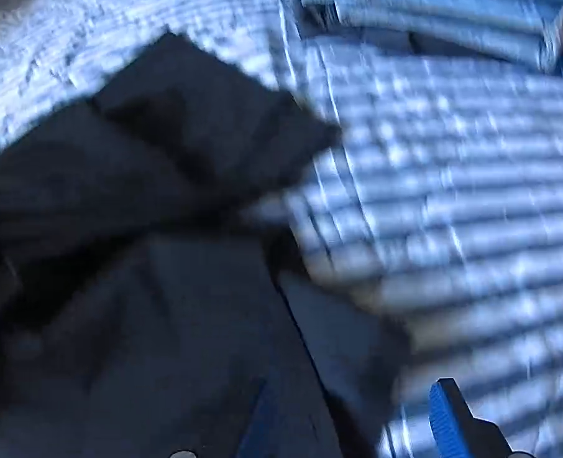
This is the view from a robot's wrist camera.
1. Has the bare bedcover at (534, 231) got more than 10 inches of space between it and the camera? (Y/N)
N
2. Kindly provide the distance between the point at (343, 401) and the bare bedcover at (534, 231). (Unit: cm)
roughly 13.3 centimetres
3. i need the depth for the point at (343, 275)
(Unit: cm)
roughly 17.5 centimetres
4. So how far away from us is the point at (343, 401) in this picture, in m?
roughly 0.140 metres
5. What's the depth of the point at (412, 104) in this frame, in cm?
roughly 22.5 centimetres
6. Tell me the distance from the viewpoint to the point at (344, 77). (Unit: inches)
roughly 9.6 inches
